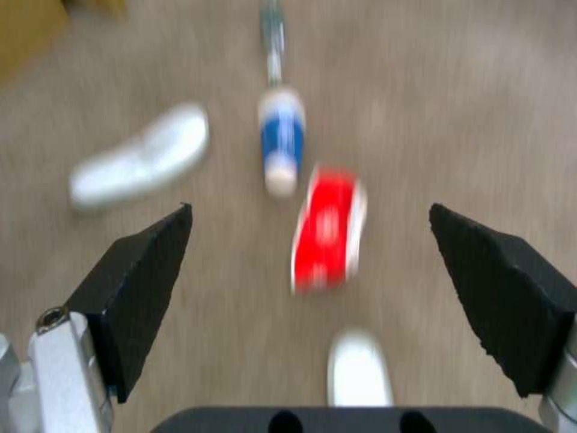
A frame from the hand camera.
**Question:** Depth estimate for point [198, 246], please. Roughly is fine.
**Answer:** approx. 52cm

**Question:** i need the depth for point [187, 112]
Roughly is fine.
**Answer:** approx. 64cm

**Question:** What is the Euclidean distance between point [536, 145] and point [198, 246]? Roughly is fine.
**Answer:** approx. 67cm

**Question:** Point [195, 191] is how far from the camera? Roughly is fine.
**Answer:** approx. 57cm

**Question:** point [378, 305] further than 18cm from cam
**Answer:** yes

